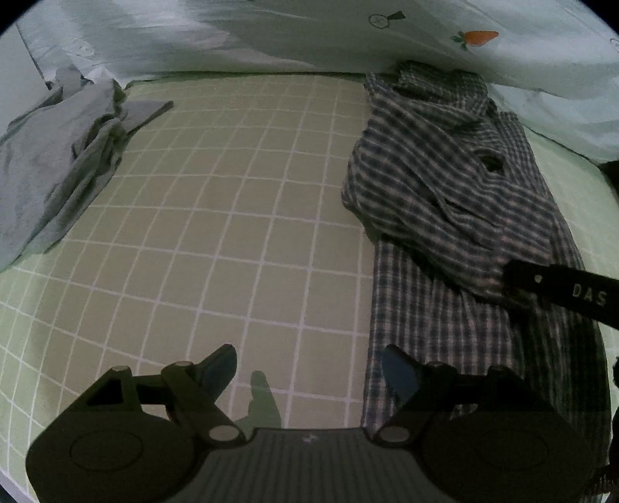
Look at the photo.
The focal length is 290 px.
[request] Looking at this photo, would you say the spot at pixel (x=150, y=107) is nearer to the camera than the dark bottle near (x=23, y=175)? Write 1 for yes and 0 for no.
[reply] no dark bottle in this image
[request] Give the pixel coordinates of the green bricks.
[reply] green bricks not found
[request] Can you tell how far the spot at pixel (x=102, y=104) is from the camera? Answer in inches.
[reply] 12.3
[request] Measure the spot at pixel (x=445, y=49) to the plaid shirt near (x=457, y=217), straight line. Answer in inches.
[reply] 13.5
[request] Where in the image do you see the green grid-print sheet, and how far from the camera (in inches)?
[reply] (x=232, y=217), 9.6 inches
